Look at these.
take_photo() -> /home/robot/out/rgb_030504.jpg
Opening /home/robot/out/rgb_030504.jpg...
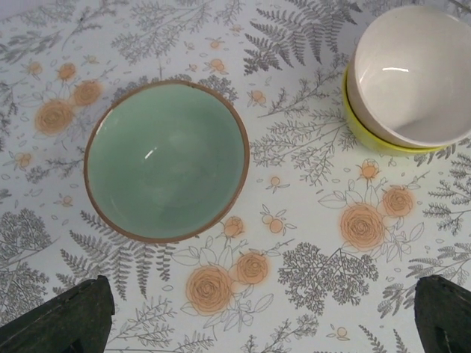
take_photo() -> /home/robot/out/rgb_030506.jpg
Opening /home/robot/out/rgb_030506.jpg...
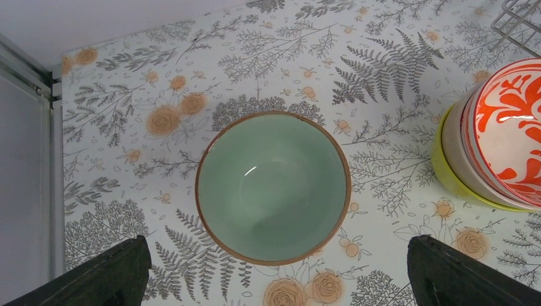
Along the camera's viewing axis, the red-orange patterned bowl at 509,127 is 9.8 inches out.
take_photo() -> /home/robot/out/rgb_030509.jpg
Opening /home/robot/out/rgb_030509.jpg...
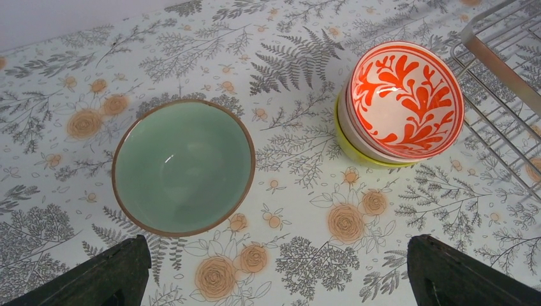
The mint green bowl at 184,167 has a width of 4.6 inches.
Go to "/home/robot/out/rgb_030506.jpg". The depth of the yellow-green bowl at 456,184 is 9.4 inches.
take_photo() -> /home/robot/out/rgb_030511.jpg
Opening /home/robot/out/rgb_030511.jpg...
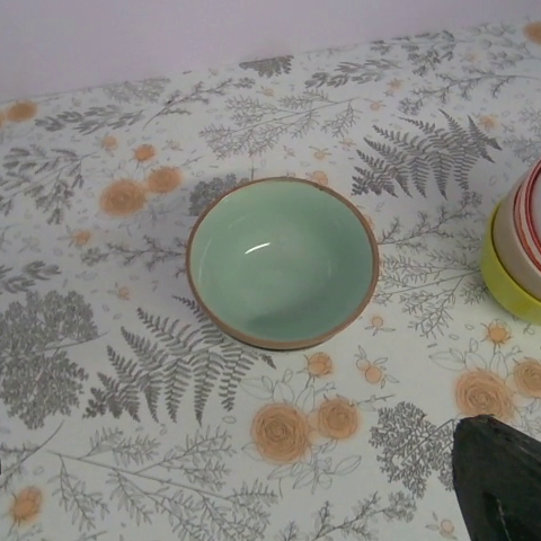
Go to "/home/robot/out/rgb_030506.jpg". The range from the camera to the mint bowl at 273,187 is 10.0 inches.
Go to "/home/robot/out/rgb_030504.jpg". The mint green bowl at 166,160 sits 10.7 inches from the camera.
